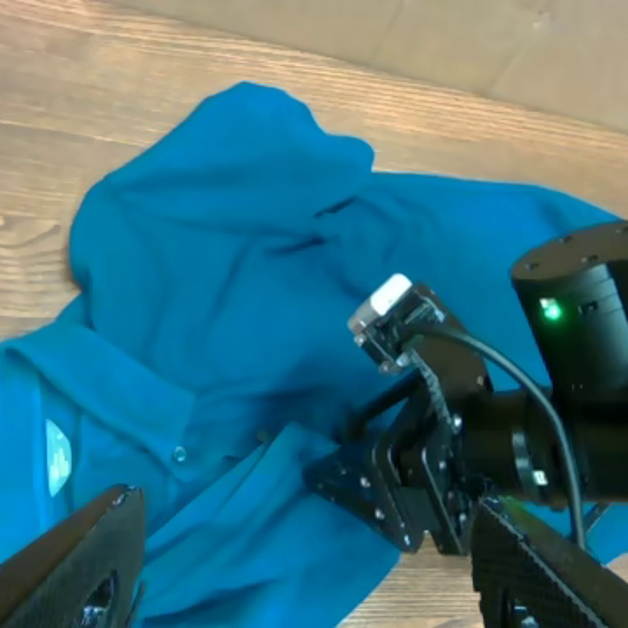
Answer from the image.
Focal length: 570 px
Q: Along the gripper's forward direction, how far do the fingertips have left to the collar near (35, 393) (centimeters)? Reply in plain English.
A: Roughly 23.9 cm ahead of the tips.
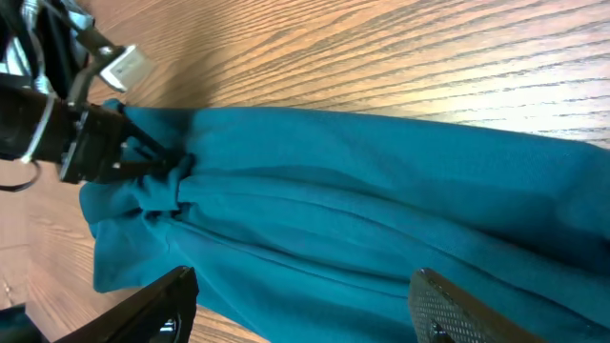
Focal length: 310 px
Q: Along the gripper's forward direction, how far do the fingertips have left to the cloth near (382, 191) (centimeters)? Reply in plain English.
A: Roughly 12.3 cm ahead of the tips.
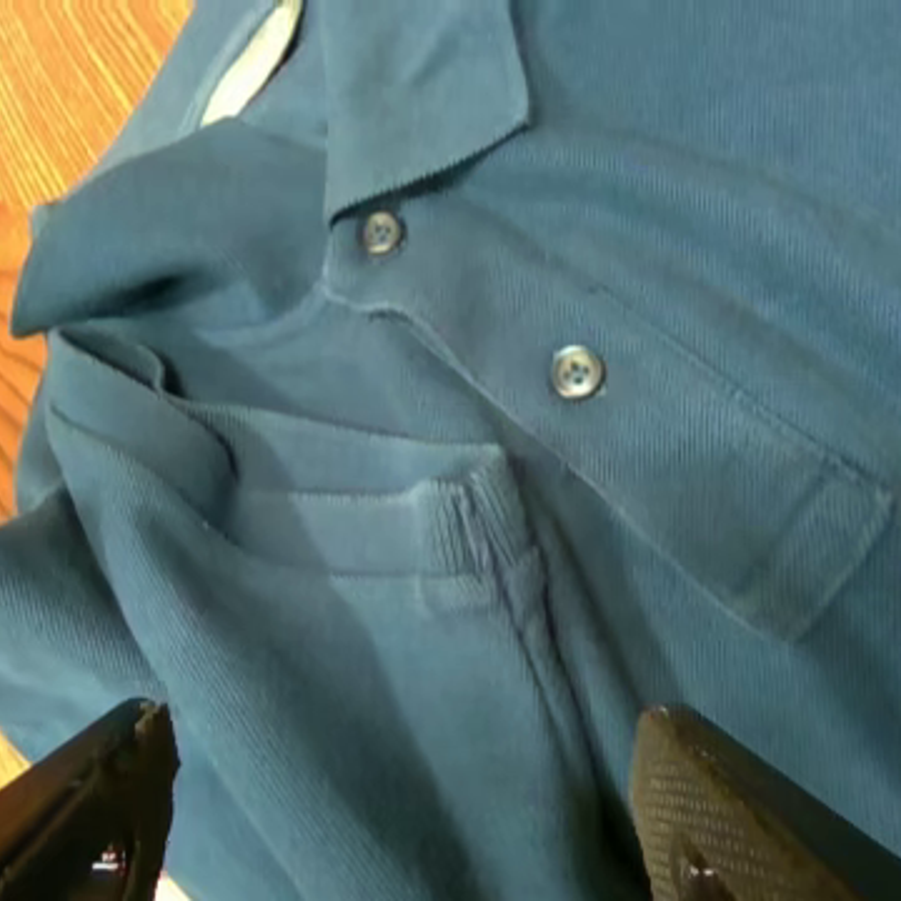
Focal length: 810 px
Q: Along the gripper's forward direction, how far do the fingertips have left to the collar near (409, 101) (centimeters)? Reply in plain English.
A: Roughly 14.4 cm ahead of the tips.
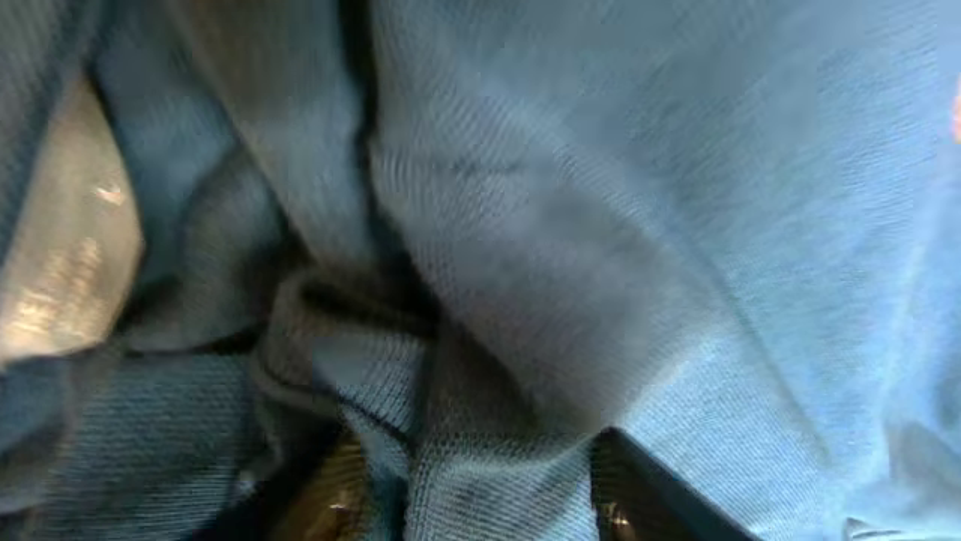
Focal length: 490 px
Q: Along the gripper's forward direction, how far do the fingertips have left to the polo shirt near (631, 196) (centimeters)? Reply in plain English.
A: Roughly 2.9 cm ahead of the tips.
